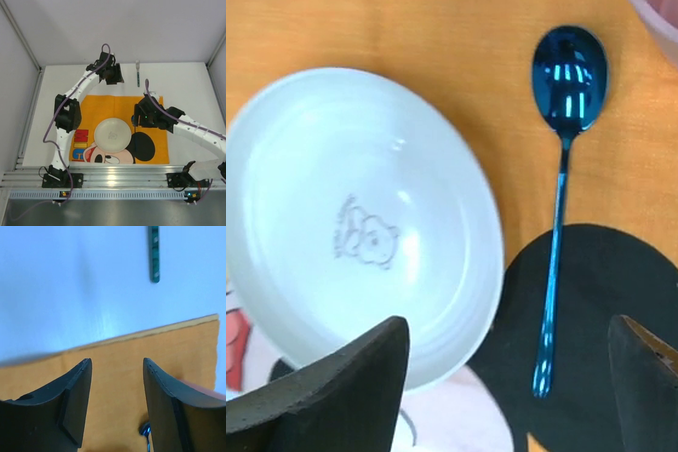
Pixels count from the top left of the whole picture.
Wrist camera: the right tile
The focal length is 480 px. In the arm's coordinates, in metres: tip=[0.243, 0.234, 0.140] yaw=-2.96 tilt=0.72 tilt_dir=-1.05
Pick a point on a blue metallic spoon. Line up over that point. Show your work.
Blue metallic spoon: at (556, 208)
Where the gripper would land: (574, 252)
Error right in the image ≈ -0.011 m
Error up in the image ≈ 0.024 m
Image right, in the arm's axes = (cos(yaw), sin(yaw)) = (cos(-2.96), sin(-2.96)) = (-0.984, -0.181)
Image up, in the arm's axes = (-sin(yaw), cos(yaw)) = (0.181, -0.984)
Move = error right × image right + error up × image up = -0.011 × (-0.984, -0.181) + 0.024 × (0.181, -0.984) = (0.015, -0.022) m
Goal = tip + move = (0.243, 0.234) + (0.015, -0.022) = (0.258, 0.212) m
Length of the move = √(0.015² + (-0.022)²) = 0.027 m
Lined up to begin with (within 0.02 m)? 0.027 ≥ 0.02, so no
